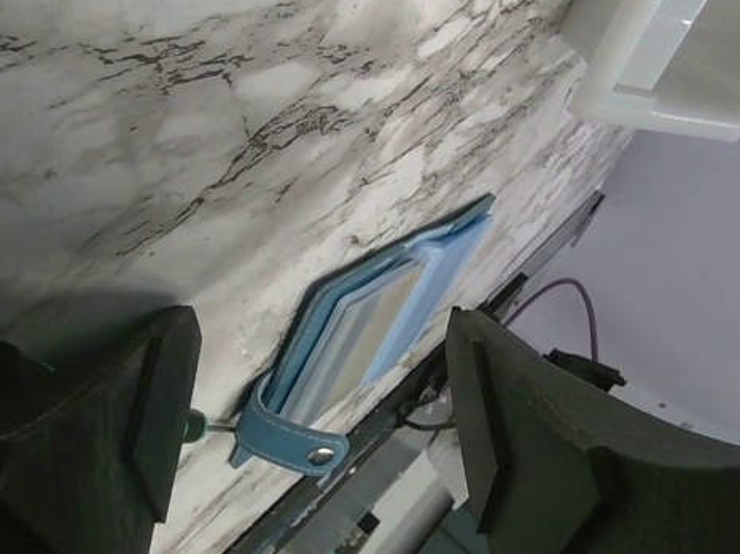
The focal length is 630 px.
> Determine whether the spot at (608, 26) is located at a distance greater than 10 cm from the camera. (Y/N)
Y
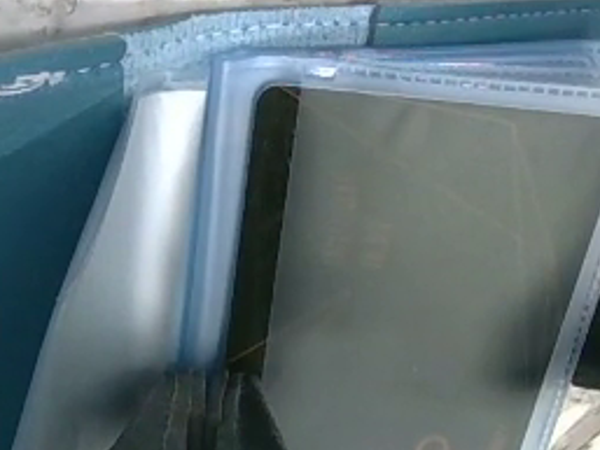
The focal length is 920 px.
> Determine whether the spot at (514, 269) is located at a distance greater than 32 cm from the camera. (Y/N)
N
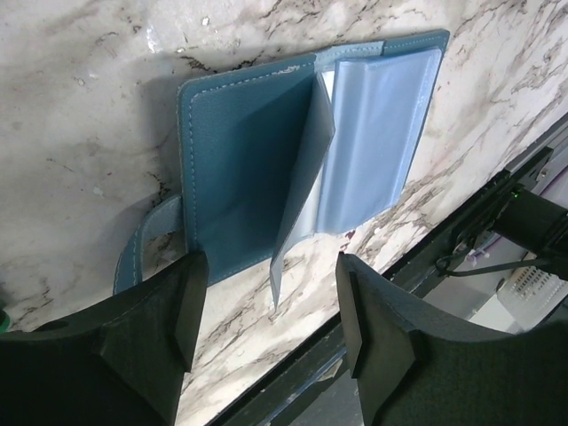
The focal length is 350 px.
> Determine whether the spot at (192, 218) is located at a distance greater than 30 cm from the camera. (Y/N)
N
